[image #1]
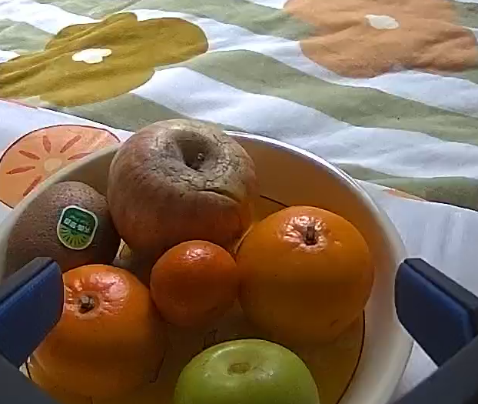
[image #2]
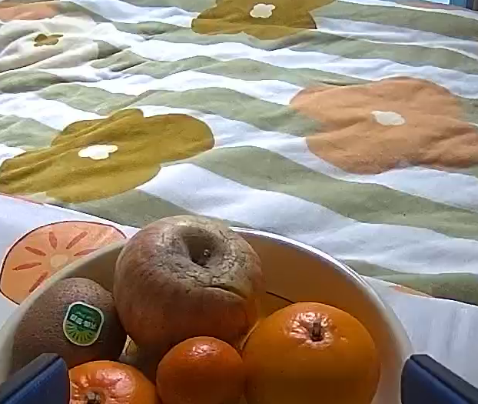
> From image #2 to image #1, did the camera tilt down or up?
Down.
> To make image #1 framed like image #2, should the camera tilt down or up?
Up.
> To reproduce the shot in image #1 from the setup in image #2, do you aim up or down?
Down.
